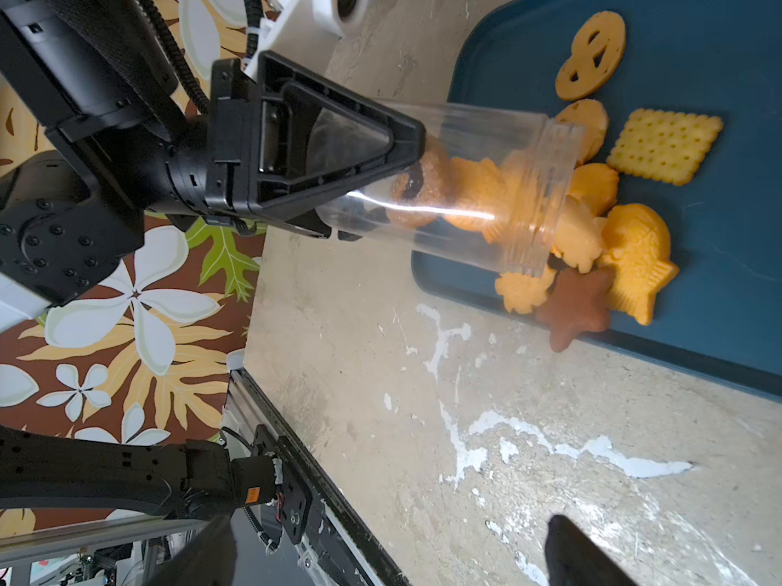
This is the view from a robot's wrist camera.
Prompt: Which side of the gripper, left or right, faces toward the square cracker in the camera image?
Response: Right.

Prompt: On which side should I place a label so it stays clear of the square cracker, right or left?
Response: Left.

